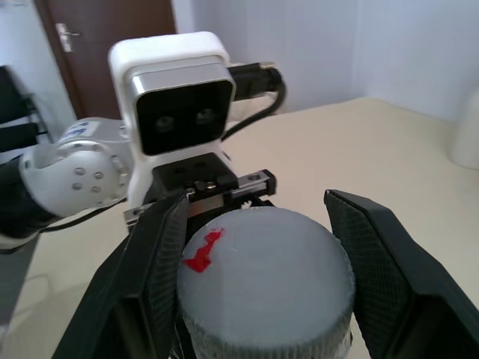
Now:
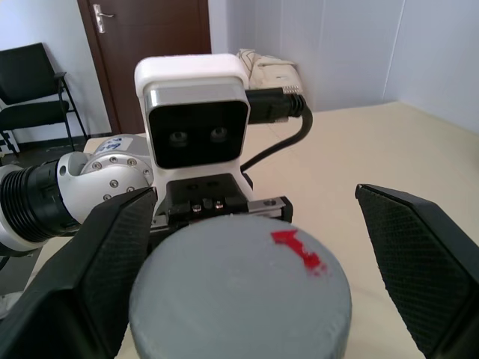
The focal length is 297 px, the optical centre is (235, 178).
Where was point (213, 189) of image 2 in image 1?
[201, 170]
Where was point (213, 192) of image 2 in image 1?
[202, 173]
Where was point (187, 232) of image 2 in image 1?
moved
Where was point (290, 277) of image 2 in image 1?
moved
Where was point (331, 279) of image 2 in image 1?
moved
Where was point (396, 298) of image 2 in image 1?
on the gripper
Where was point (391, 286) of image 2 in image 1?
on the gripper
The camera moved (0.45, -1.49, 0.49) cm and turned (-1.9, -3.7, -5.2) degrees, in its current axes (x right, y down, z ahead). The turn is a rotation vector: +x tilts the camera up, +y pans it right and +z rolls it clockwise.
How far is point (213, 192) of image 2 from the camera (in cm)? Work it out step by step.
In image 1: (202, 173)
Lens distortion: small
With the camera's turn undone = (202, 173) rotated by (1.9, 3.7, 5.2) degrees = (222, 161)
Parallax in y = 161 - 192 = -31 px
Pixels from centre = 161 - 178 = -17 px
Depth = (focal length · move down - pixels from centre · move ahead) / parallax = (297 · (-1.49) - (-17) · 0.49) / (-31) = (-442.53 - (-8.33)) / (-31) = -434.2 / (-31) = 14.0 cm
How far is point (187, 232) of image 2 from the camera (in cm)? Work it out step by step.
In image 1: it moved, so can't triangulate
Depth by eye ≈ 8.1 cm
